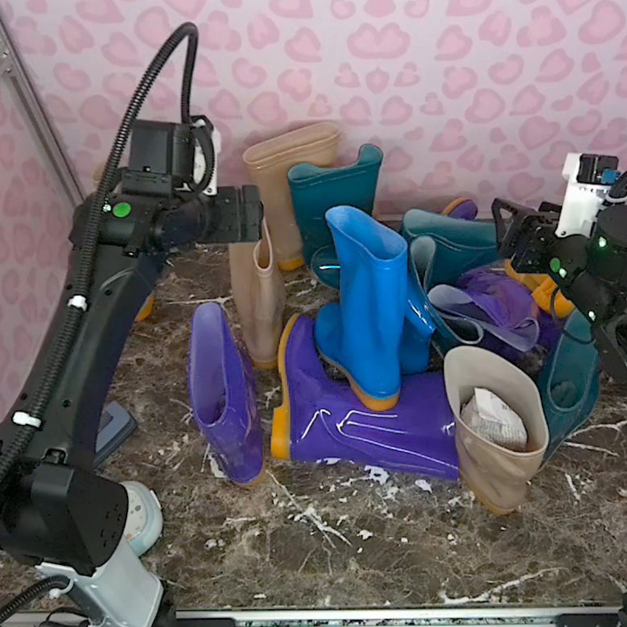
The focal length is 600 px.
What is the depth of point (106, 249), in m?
0.510
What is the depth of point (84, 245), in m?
0.511
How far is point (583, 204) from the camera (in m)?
0.649
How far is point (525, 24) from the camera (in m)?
0.968
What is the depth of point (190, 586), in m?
0.805
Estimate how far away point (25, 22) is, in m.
0.951
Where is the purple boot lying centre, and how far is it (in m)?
(317, 418), 0.877 m
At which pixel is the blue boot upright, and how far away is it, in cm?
(375, 333), 81.0 cm
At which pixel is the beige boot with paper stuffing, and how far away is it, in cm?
(498, 399), 74.7 cm
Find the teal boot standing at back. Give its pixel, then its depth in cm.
(316, 189), 94.2 cm
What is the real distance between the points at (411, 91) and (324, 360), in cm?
49.0
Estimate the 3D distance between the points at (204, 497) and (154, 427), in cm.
14.4
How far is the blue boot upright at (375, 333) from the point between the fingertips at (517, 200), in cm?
25.1
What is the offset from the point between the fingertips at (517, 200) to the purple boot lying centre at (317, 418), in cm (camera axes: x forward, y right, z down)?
12.9, -25.3, 30.3
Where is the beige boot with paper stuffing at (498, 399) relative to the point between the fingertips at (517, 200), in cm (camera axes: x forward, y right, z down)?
-0.1, -2.3, 24.7
